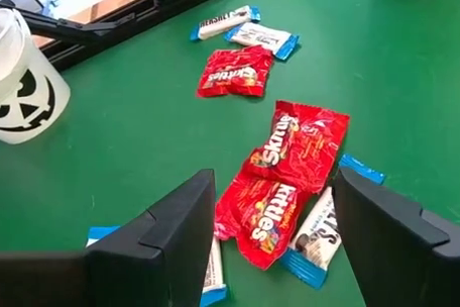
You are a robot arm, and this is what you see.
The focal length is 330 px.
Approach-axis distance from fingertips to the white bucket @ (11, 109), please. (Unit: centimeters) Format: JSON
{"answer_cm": 26.8}

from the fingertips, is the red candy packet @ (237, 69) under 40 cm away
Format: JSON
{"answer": true}

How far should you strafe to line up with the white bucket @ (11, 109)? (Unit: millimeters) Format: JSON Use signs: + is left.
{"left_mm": 289}

